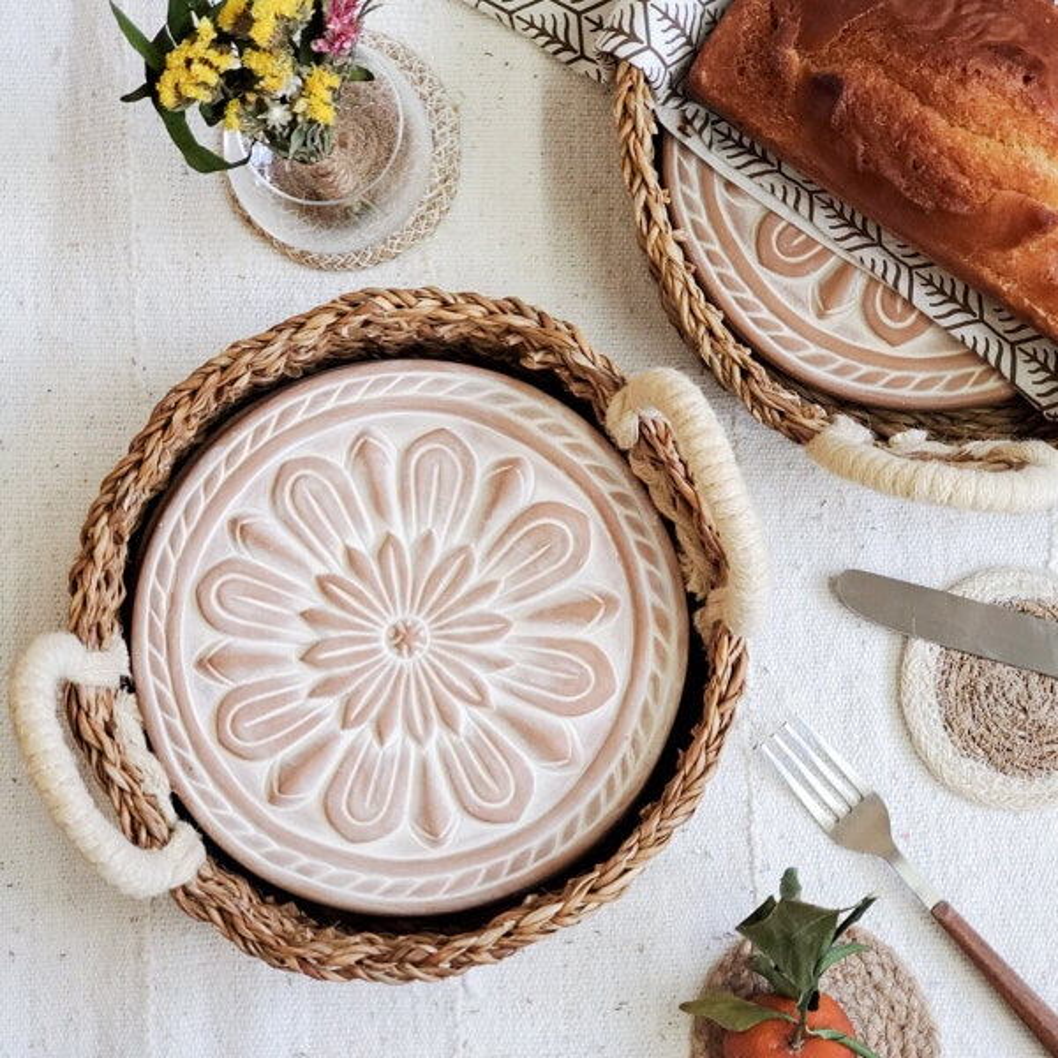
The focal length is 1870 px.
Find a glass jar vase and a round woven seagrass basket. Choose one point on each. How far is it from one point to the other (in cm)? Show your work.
Glass jar vase: pixel (346, 173), depth ≈ 73.3 cm
Round woven seagrass basket: pixel (332, 348), depth ≈ 72.0 cm
Offset in the image plane ≈ 7.0 cm
Depth offset = 73.3 - 72.0 = 1.3 cm
Total distance = √(offset in the image plane² + depth offset²) = √(7.0² + 1.3²) = 7.1 cm
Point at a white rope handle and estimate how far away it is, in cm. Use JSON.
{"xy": [66, 776], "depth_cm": 64.1}
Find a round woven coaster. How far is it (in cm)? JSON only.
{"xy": [852, 988], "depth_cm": 75.3}
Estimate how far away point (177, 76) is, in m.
0.63
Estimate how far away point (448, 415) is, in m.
0.72
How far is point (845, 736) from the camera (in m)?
0.77
